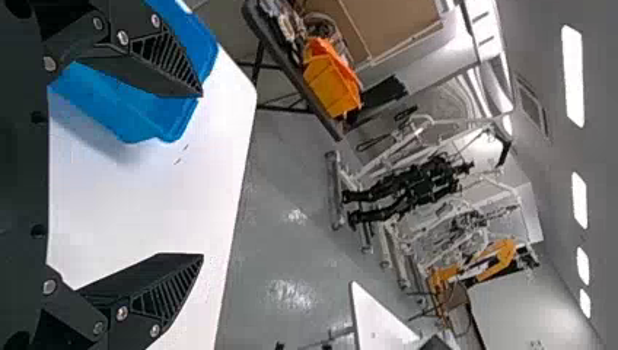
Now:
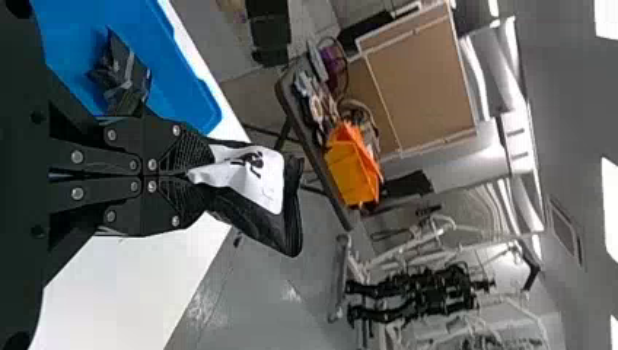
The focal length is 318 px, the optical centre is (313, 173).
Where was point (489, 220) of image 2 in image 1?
[462, 111]
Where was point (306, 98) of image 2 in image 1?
[274, 18]
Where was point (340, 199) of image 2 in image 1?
[325, 113]
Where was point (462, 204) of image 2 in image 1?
[437, 101]
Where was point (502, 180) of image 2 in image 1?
[471, 69]
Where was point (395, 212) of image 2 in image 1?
[375, 121]
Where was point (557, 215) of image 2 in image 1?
[524, 91]
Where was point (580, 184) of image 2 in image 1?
[544, 57]
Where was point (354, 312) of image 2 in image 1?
[354, 218]
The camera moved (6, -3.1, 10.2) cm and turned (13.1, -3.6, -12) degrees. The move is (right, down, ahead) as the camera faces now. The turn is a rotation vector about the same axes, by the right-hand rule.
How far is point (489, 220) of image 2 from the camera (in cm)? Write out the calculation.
In image 1: (462, 111)
Lens distortion: small
Corrected for the turn = (462, 111) rotated by (-13.1, 3.6, 12) degrees = (488, 218)
Shift in y = 218 - 220 = -2 px, too small to triangulate
Depth ≈ 497.3 cm
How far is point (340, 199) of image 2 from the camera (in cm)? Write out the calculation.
In image 1: (325, 113)
Lens distortion: small
Corrected for the turn = (325, 113) rotated by (-13.1, 3.6, 12) degrees = (349, 192)
Shift in x = 349 - 340 = 9 px, too small to triangulate
Depth ≈ 148.2 cm
